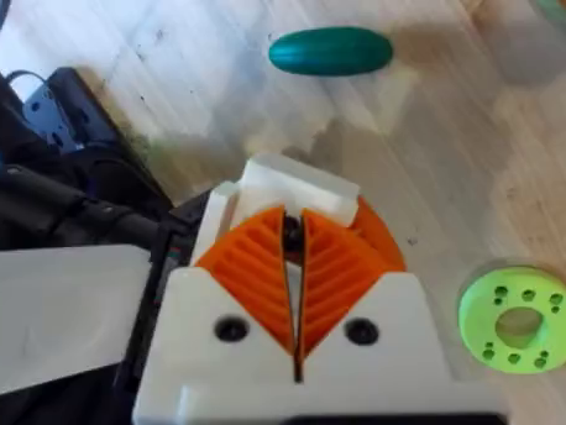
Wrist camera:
Does the dark green vegetable have a width larger than 5.1 cm? (yes/no)

No.

From end to end, how long is the dark green vegetable?

close to 9.0 cm

